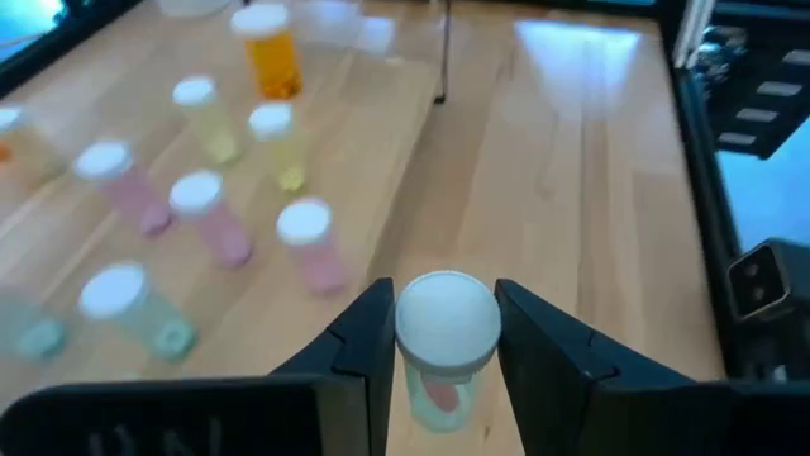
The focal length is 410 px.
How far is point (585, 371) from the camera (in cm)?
6.1
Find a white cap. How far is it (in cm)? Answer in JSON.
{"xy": [448, 312], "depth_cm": 10.4}
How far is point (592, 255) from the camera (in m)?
0.320
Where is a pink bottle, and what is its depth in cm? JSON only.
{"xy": [105, 166], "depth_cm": 23.6}
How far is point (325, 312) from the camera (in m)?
0.244
